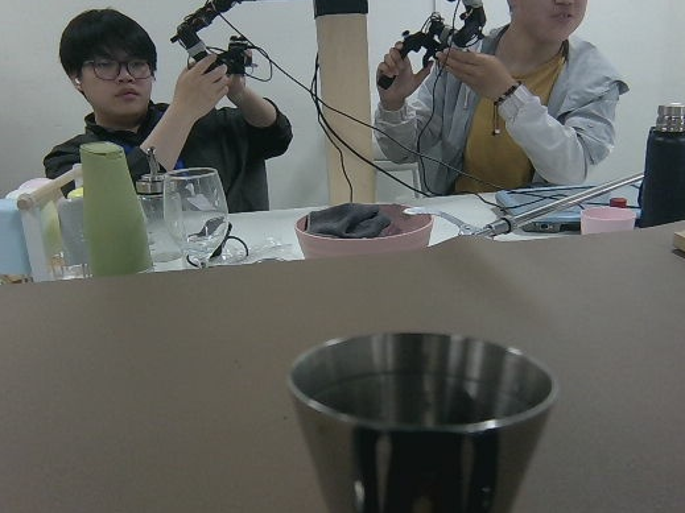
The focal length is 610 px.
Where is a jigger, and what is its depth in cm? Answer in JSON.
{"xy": [379, 434], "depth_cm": 15.0}
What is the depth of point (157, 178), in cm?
85.1
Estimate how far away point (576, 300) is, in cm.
54.5
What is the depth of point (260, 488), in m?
0.326
